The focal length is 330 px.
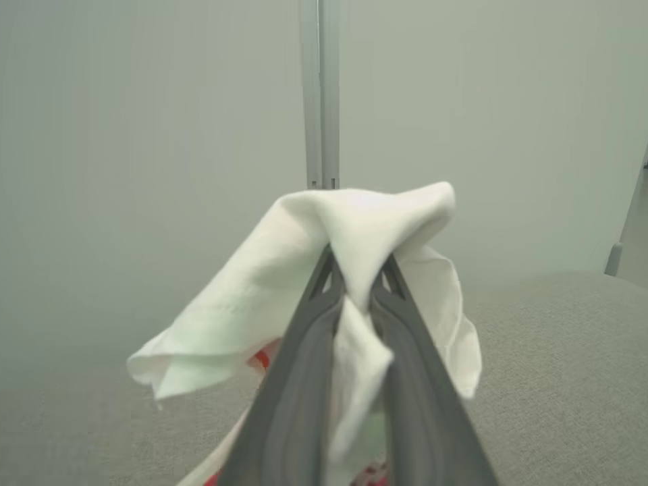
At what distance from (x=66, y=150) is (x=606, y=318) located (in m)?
0.843

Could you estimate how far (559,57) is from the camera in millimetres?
707

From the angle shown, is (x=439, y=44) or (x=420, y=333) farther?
(x=439, y=44)

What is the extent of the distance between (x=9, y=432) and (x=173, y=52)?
0.528 m

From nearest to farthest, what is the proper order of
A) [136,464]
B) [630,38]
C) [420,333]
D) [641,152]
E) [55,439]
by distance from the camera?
[420,333], [136,464], [55,439], [630,38], [641,152]

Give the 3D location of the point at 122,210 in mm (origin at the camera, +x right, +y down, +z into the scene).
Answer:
(-345, -55, 583)

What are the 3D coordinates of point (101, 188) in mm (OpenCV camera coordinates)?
(-369, -91, 563)

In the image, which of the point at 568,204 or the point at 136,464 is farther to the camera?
the point at 568,204

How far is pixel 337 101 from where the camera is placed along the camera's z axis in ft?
2.053

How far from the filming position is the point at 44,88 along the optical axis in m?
0.496

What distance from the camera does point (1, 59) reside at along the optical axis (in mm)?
469

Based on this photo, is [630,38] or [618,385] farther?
[630,38]

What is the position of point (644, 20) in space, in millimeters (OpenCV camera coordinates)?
(816, -569, 726)

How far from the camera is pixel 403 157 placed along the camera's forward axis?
0.700 meters

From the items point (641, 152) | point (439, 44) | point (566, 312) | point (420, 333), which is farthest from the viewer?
point (641, 152)

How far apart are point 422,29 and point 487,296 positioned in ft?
1.714

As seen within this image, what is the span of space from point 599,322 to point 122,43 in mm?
801

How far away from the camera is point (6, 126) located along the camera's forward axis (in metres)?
0.499

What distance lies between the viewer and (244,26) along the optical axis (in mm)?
537

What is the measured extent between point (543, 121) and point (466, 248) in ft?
1.198

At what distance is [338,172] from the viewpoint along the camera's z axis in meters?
0.678

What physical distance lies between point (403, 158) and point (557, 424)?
0.548m

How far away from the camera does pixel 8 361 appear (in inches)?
24.33
